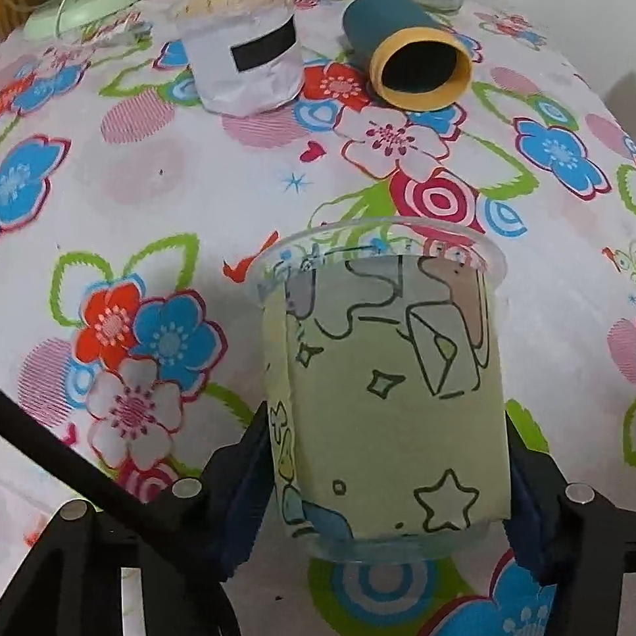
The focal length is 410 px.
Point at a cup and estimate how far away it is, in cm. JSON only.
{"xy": [384, 389], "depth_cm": 7.9}
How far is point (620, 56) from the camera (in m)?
0.558
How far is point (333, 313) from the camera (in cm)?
8.4
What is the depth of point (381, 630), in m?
0.106
